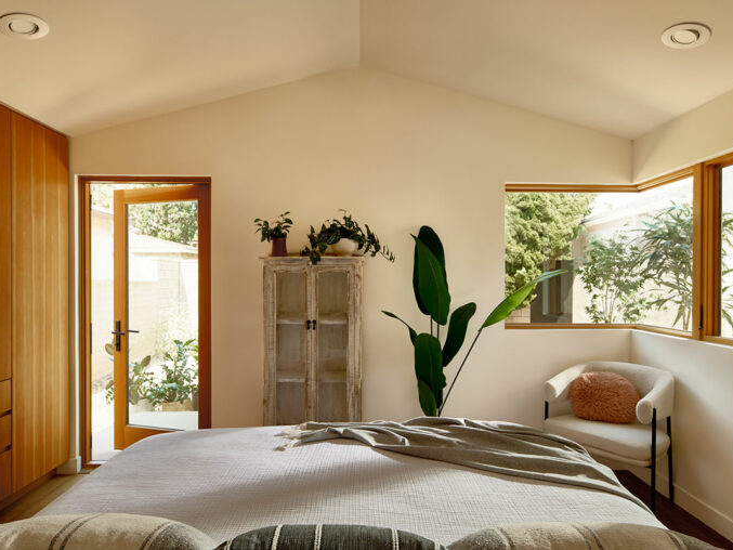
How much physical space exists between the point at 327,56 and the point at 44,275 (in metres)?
2.32

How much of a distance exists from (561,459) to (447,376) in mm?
1654

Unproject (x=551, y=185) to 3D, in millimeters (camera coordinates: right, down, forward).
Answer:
(1384, -668, 3507)

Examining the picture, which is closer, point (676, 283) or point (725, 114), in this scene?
point (725, 114)

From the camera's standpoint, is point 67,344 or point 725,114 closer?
point 725,114

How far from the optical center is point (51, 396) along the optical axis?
3045 millimetres

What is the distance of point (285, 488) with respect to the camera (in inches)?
59.4

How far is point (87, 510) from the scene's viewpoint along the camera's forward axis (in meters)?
1.38

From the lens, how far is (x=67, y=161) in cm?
327

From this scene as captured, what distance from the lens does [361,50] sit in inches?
123

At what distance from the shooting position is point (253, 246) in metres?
3.34

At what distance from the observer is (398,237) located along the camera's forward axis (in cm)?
338

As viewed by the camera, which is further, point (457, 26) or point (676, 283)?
point (676, 283)

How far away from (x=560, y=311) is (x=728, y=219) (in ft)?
3.96

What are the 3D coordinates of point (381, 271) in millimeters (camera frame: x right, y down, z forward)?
(109, -27, 3377)

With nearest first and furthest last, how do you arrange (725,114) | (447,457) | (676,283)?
(447,457), (725,114), (676,283)

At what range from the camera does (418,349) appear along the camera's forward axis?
2.94m

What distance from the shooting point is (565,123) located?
134 inches

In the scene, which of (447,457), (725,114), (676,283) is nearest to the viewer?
(447,457)

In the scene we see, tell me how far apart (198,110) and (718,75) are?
123 inches

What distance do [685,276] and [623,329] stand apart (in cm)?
63

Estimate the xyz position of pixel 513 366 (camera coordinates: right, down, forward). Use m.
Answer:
(1.08, 0.67, 3.43)

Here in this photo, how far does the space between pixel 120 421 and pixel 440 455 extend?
273 cm
